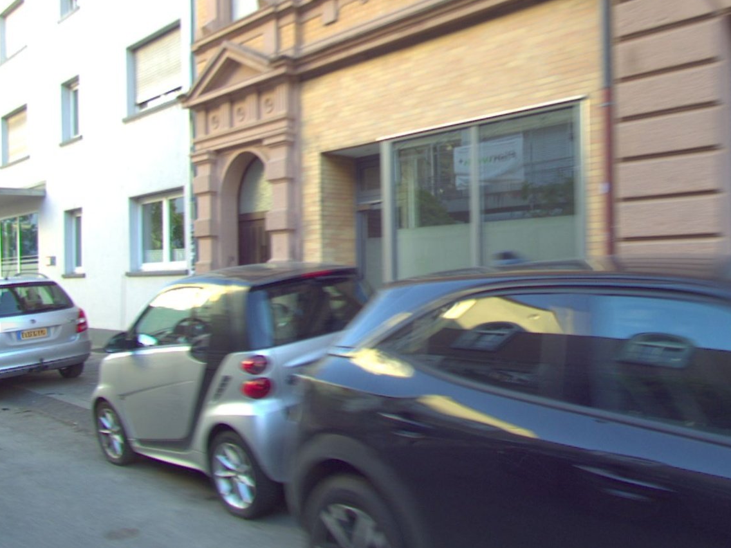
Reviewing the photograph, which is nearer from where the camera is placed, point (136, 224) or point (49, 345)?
point (49, 345)

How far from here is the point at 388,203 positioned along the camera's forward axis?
25.1ft

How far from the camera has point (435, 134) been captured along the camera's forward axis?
7058 mm

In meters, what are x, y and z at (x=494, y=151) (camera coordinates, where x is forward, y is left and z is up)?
(11.98, -2.45, 2.26)

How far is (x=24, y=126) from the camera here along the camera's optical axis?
17858 millimetres

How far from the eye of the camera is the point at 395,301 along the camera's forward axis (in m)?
2.86

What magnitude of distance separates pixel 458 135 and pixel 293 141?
2492mm

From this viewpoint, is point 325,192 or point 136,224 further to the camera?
point 136,224

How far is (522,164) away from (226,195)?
5.98m

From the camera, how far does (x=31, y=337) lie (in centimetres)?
870

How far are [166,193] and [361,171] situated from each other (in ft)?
15.7

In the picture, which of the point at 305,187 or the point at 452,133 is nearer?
the point at 452,133

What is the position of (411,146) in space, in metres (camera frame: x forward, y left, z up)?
(7.96, -0.58, 1.53)

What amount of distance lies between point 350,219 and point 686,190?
4835mm

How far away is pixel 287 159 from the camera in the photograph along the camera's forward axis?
884 centimetres

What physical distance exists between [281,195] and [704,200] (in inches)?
223

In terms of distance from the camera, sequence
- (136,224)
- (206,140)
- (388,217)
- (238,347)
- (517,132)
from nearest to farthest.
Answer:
(238,347) < (517,132) < (388,217) < (206,140) < (136,224)

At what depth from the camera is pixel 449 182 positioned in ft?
37.8

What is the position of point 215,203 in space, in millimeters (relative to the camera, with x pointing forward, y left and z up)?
(10311, 2309, 1071)

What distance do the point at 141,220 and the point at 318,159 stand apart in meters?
5.77

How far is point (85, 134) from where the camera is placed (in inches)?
565

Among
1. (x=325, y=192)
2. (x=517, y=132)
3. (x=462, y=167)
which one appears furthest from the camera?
(x=462, y=167)

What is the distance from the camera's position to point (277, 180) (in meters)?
8.94
